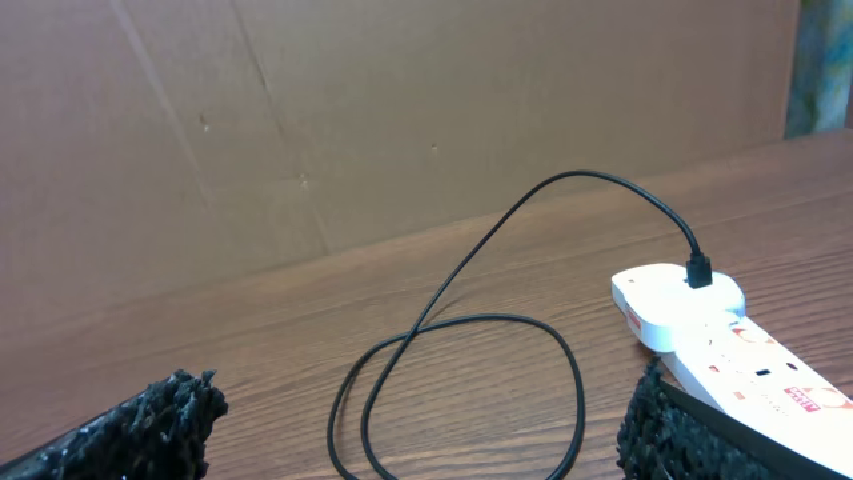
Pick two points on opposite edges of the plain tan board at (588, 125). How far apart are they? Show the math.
Physical size ≈ 68.1 cm
Opposite edges: (283, 125), (783, 125)
Size in the image = 783 − 283 = 500 px
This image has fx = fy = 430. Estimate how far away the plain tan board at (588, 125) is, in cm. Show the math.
Distance from the camera = focal length × physical size ÷ size in the image = 430 × 68.1 ÷ 500 = 58.6 cm
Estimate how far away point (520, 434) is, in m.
0.294
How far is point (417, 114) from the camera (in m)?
0.579
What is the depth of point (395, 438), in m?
0.320
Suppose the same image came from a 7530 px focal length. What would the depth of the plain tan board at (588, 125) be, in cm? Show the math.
Distance from the camera = focal length × physical size ÷ size in the image = 7530 × 68.1 ÷ 500 = 1025.6 cm
